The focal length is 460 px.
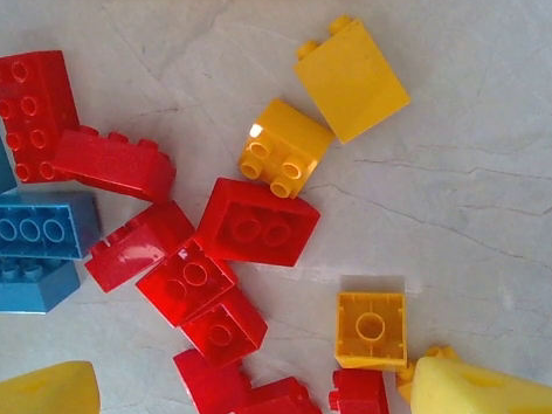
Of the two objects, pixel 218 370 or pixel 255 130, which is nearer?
pixel 255 130

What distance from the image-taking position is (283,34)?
19.9cm

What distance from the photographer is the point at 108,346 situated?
0.942 ft

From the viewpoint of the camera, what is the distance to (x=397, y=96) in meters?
0.18

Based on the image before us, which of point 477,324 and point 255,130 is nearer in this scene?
point 255,130

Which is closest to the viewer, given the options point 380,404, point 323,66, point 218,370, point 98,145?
point 323,66

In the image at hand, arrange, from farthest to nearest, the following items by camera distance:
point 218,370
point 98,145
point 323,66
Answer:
point 218,370 → point 98,145 → point 323,66

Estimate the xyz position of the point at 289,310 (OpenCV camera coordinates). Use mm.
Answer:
(7, 55, 246)

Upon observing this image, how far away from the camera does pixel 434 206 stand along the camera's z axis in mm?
210

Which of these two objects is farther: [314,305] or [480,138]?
[314,305]

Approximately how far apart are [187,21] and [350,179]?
103mm

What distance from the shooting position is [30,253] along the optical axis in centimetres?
24.4

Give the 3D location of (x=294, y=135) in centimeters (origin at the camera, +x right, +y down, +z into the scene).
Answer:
(0.7, -3.0, 19.3)

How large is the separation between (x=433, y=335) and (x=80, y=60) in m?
0.22

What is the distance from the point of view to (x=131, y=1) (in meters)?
0.21

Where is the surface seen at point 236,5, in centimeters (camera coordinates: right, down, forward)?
(-1.7, -8.8, 19.9)

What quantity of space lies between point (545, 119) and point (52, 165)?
212 mm

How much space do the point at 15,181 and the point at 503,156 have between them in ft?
0.83

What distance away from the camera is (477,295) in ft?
0.72

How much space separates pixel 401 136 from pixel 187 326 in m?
0.14

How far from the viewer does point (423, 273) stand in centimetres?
22.2

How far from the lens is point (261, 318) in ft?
0.80

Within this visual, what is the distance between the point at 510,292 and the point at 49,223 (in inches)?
9.10
